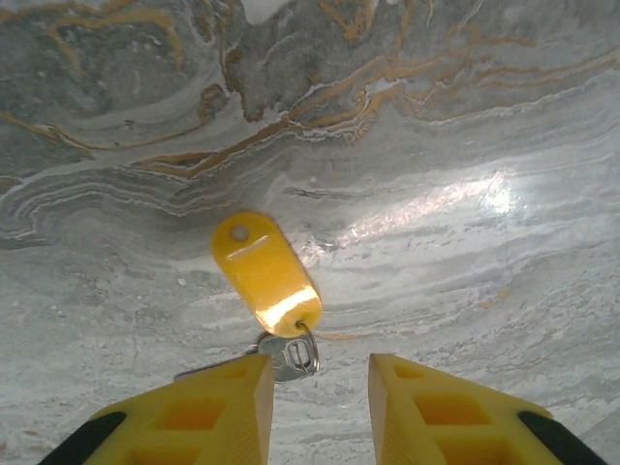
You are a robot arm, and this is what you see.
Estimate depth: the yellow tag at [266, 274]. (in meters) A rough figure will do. 0.12 m.
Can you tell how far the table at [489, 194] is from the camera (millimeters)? 124 mm.
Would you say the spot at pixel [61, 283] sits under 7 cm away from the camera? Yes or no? No.
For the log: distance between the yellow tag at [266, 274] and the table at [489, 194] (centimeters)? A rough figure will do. 8 cm.
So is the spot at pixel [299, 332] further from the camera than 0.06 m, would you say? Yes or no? Yes.
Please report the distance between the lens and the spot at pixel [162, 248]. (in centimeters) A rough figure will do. 12 cm.
